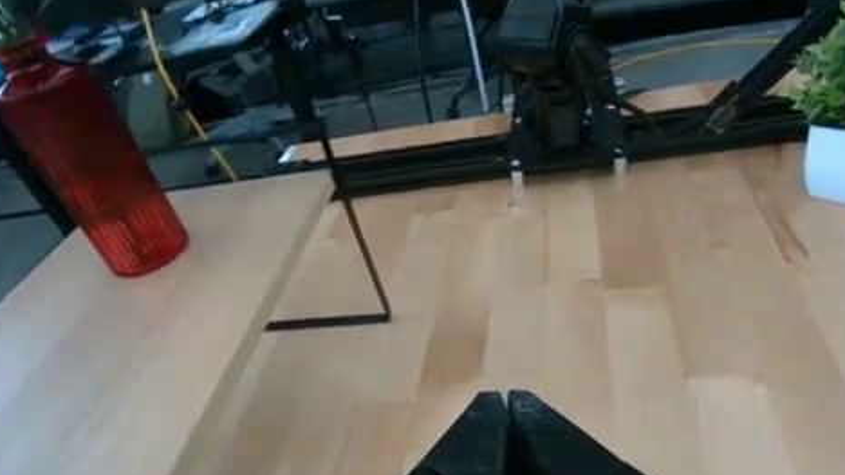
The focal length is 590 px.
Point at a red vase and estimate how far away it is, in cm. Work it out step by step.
Location: (51, 103)
Edge pixels: (47, 179), (126, 124)
Size in pixels = √((126 − 47)² + (179 − 124)²) = 96 px
Real size ≈ 5.2 cm
Depth = focal length × real size ÷ size in pixels = 590 × 5.2 ÷ 96 = 32.0 cm
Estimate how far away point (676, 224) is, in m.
0.521
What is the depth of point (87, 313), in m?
0.337
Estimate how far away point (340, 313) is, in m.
0.531
